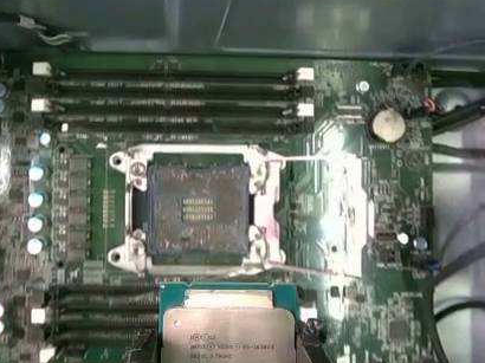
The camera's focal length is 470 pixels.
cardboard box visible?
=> No.
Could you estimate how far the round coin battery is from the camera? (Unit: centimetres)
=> Roughly 27.9 cm.
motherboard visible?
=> Yes.
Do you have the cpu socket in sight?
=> Yes.
